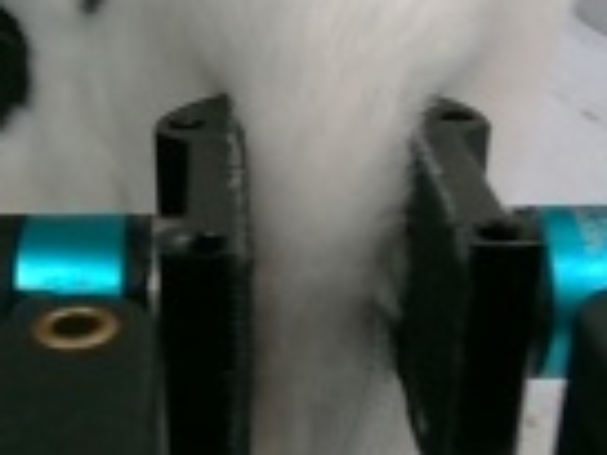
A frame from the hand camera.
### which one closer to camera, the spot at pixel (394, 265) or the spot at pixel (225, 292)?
the spot at pixel (225, 292)

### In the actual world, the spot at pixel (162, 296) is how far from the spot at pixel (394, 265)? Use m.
0.032 m

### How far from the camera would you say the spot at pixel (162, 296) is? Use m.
0.083 m

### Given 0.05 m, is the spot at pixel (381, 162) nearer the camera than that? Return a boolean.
false

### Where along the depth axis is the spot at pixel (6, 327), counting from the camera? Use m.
0.071 m

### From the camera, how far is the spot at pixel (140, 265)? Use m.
0.087 m

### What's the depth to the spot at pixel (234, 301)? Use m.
0.083 m

